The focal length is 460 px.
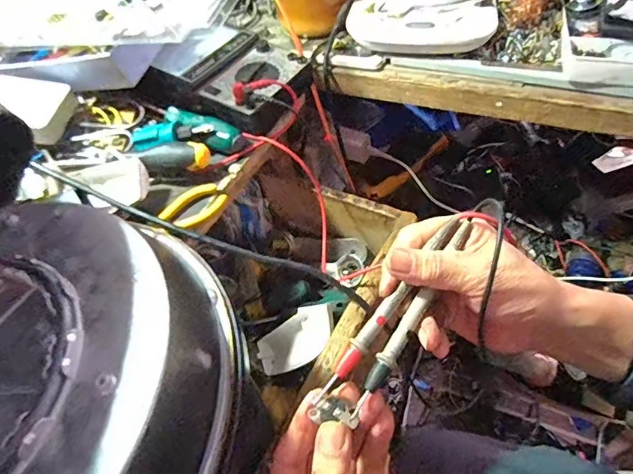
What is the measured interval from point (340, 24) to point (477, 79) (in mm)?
174

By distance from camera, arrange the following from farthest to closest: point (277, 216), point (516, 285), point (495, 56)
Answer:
point (277, 216) > point (495, 56) > point (516, 285)

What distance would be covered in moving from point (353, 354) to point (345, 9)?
0.420 meters

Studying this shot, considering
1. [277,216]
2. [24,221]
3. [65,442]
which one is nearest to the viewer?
[65,442]

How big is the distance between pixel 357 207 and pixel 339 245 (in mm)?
73

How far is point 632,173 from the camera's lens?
0.674m

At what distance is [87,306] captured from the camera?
0.276 meters

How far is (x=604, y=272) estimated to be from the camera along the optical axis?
2.202 ft

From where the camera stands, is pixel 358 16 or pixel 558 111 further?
pixel 358 16

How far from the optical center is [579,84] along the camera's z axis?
1.397 ft

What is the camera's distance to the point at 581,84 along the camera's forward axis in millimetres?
423

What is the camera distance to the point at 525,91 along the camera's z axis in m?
0.448

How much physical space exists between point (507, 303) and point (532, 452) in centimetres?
33.8

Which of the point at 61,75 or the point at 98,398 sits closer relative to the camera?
the point at 98,398

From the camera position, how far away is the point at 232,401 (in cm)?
28.2

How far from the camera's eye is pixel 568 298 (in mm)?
305

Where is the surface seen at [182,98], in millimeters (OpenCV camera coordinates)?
(-140, -149, 490)

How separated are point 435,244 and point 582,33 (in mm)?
312

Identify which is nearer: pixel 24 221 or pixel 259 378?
pixel 24 221

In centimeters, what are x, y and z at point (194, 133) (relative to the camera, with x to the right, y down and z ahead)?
(-11.8, -10.3, 45.5)

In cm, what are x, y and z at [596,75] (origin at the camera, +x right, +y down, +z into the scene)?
(26.8, -15.5, 41.3)

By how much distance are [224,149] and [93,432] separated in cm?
28.9

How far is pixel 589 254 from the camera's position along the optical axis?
27.68 inches
